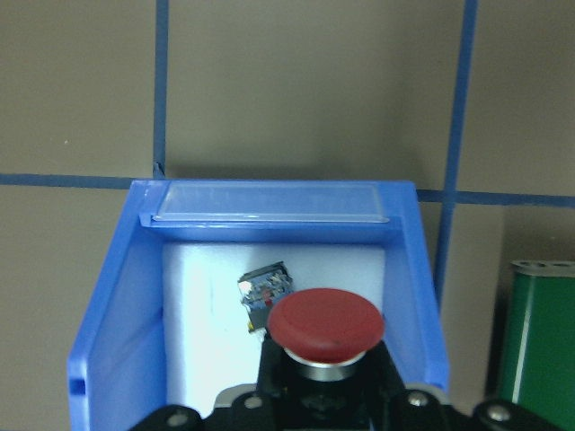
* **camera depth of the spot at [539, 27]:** 324 millimeters
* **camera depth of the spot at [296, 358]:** 131 millimeters
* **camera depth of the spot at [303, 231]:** 290 millimeters
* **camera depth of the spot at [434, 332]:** 230 millimeters
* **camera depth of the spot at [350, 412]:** 130 millimeters
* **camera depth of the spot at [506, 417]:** 101 millimeters
